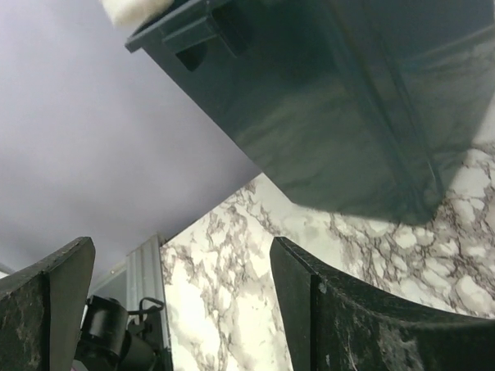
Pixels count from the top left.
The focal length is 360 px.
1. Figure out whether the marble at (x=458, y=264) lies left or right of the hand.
Pretty sure it's right.
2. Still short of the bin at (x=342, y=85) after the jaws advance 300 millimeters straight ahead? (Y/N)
N.
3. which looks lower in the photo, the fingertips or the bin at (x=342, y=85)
In the photo, the fingertips appear lower than the bin at (x=342, y=85).
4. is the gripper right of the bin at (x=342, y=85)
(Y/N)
N.
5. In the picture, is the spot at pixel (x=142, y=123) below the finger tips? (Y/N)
N.
